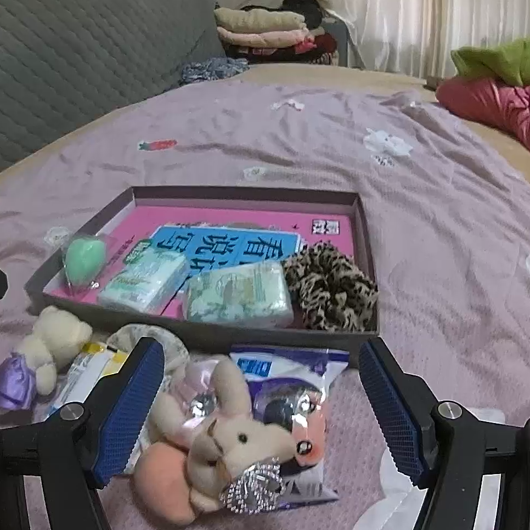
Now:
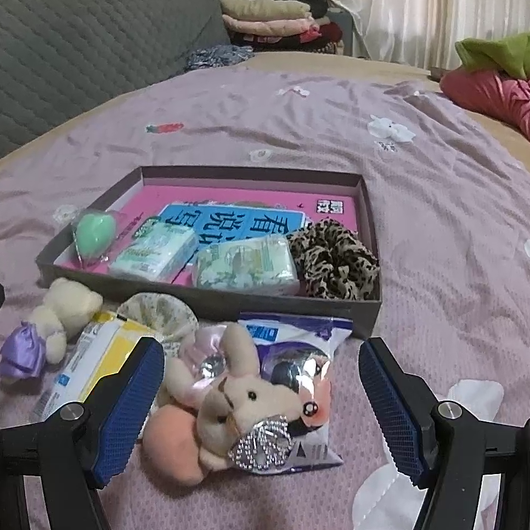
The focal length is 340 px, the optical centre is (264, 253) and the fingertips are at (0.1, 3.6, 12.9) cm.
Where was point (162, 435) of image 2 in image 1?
[152, 473]
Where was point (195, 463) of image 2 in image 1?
[186, 503]
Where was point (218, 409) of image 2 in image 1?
[207, 454]
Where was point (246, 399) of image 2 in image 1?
[237, 443]
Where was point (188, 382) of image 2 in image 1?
[178, 419]
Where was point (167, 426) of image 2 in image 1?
[157, 464]
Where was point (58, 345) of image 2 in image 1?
[48, 377]
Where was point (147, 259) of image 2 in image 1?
[137, 288]
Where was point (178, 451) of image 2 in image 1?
[169, 491]
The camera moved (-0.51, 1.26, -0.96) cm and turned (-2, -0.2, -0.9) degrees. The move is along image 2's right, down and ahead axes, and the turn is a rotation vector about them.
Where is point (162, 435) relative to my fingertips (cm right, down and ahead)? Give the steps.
In image 1: (152, 473)
Lens distortion: too large to triangulate
Depth by eye ≈ 15.5 cm
Right of the camera ≈ -5.4 cm
Down from the camera ≈ 9.6 cm
From the fingertips = (right, down, depth) − fingertips = (-5.4, 9.6, 15.5) − (0.1, 3.6, 12.9) = (-5.5, 6.0, 2.6) cm
Would closing now pinch that exact spot? no
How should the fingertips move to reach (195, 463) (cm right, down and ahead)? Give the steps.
In image 1: (186, 503)
Lens distortion: too large to triangulate
Depth by eye ≈ 14.4 cm
Right of the camera ≈ -3.4 cm
Down from the camera ≈ 10.5 cm
From the fingertips = (right, down, depth) − fingertips = (-3.4, 10.5, 14.4) − (0.1, 3.6, 12.9) = (-3.5, 6.9, 1.5) cm
Would closing now pinch that exact spot? no
